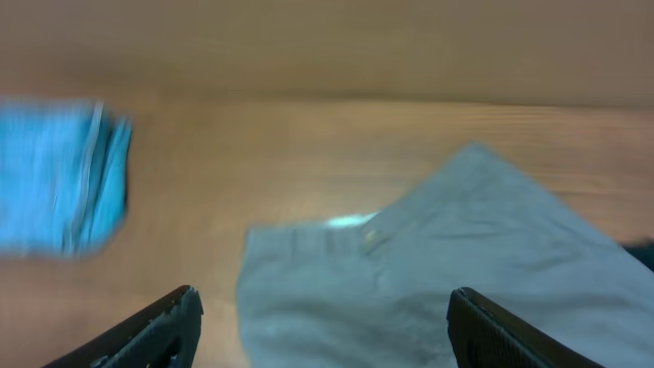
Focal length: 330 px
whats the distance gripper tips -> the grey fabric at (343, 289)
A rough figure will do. About 0.40 m
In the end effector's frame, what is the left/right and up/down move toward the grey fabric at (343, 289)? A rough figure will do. 0.03 m to the right, then 0.26 m down
